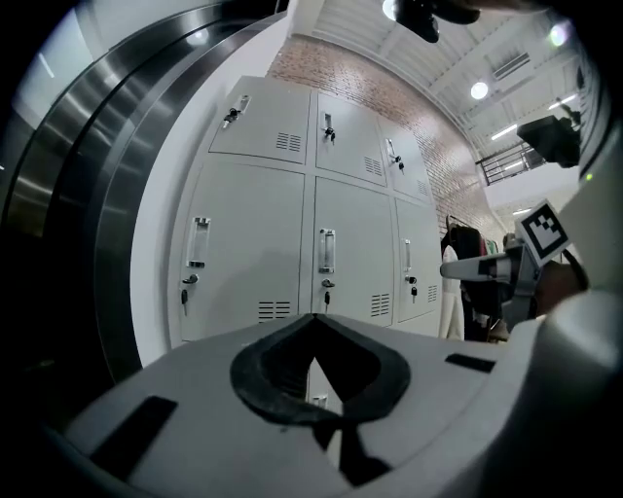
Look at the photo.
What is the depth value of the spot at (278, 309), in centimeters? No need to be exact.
29 cm

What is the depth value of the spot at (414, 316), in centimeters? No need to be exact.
42 cm

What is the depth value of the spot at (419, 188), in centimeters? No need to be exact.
52 cm

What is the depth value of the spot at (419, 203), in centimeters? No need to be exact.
50 cm

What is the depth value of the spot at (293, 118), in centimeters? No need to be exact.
37 cm

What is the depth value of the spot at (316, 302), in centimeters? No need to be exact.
32 cm

